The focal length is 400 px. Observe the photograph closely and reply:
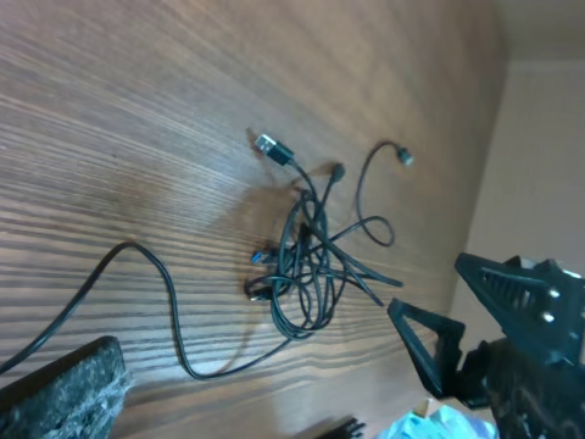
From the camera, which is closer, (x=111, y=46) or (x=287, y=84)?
(x=111, y=46)

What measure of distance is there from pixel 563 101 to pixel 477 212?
288mm

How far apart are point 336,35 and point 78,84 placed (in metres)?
0.235

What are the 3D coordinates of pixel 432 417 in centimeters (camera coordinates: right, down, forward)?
(32.2, 45.5, 88.7)

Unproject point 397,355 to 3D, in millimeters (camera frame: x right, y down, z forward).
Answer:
(177, 227, 652)

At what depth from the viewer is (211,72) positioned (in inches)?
10.22

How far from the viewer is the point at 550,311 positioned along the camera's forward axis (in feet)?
0.801

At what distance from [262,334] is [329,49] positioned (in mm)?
261

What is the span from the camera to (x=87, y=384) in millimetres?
82

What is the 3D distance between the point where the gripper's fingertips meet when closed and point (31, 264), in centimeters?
17.0

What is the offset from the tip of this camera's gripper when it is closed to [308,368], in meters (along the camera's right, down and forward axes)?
(0.015, 0.130, 0.338)

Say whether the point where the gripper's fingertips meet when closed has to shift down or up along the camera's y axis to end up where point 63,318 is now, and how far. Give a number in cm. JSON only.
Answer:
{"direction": "down", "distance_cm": 2.0}

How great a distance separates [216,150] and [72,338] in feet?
0.469

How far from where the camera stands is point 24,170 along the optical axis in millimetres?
191

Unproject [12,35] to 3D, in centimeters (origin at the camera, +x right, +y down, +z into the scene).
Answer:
(-12.2, -8.0, 17.7)

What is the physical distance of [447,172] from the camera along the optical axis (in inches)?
26.19

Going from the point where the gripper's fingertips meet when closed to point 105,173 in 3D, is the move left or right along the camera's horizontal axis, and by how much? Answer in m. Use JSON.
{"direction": "left", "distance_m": 0.105}

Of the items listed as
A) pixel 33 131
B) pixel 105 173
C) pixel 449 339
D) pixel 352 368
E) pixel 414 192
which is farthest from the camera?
pixel 414 192

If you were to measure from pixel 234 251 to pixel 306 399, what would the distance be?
230mm

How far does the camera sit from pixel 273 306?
1.153 feet

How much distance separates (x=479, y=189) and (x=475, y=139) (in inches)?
5.84

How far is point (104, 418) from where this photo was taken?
0.088 meters

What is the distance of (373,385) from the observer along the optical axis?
0.594 m

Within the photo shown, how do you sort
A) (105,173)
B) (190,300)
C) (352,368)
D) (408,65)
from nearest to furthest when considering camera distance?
(105,173)
(190,300)
(408,65)
(352,368)

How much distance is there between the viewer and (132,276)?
0.245m

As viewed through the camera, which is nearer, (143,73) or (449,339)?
(143,73)

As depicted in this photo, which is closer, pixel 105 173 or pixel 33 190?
pixel 33 190
